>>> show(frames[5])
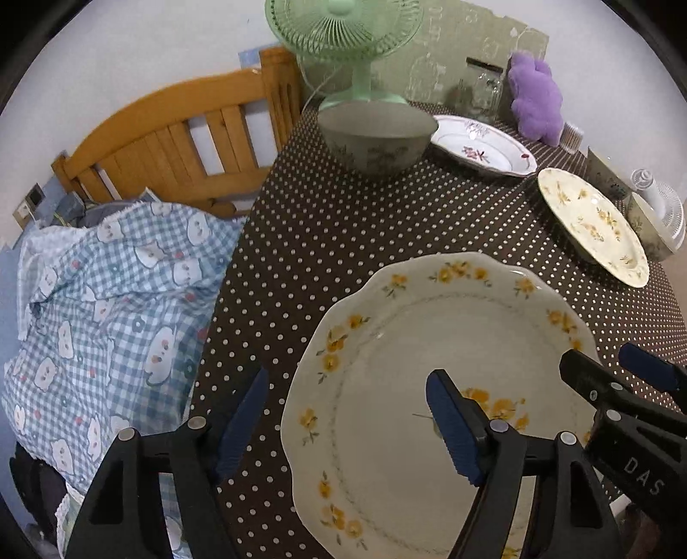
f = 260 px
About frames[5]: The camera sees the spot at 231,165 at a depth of 58.7 centimetres.
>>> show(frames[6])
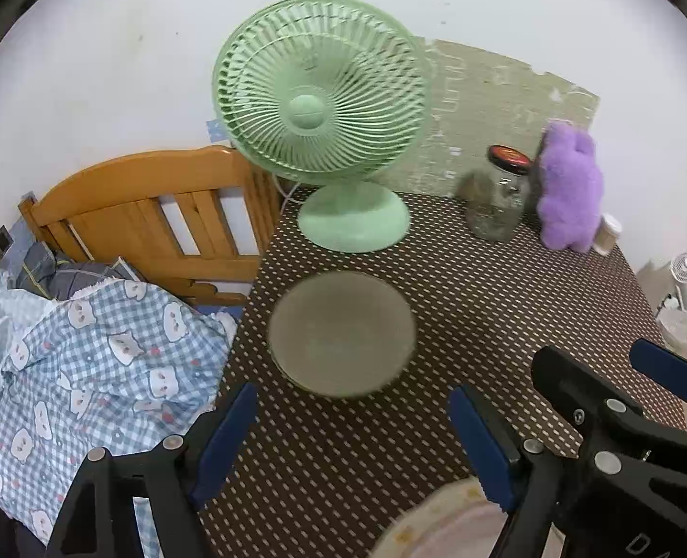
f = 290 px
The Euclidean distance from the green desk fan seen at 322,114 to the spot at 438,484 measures 34.5 centimetres.
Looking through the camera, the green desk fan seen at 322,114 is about 22.8 centimetres away.
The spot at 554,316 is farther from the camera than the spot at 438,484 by 11.8 centimetres.
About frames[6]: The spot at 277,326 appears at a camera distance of 25.1 centimetres.
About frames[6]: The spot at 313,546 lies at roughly 17.2 centimetres from the camera.
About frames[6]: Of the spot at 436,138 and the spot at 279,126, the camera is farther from the spot at 436,138.
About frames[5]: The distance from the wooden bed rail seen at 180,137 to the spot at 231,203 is 26.6 centimetres.
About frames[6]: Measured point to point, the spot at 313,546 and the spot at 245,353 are 21.4 centimetres apart.
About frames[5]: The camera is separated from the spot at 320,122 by 21.6 centimetres.
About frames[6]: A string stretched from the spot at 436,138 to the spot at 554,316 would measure 33.3 centimetres.
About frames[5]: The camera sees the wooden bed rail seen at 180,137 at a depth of 48.5 centimetres.
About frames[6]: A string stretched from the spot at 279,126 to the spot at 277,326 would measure 18.5 centimetres.
